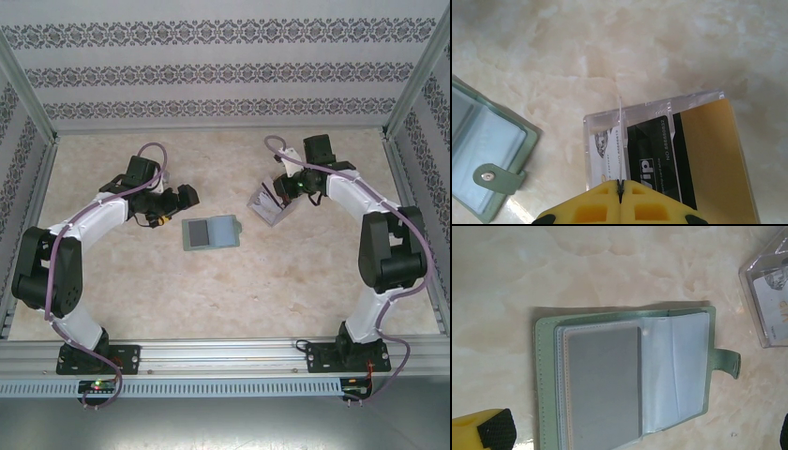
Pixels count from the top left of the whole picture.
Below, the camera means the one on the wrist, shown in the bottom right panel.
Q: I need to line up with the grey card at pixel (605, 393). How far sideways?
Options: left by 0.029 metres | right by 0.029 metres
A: left by 0.029 metres
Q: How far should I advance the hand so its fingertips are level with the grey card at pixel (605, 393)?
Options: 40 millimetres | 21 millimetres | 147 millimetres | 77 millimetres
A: 77 millimetres
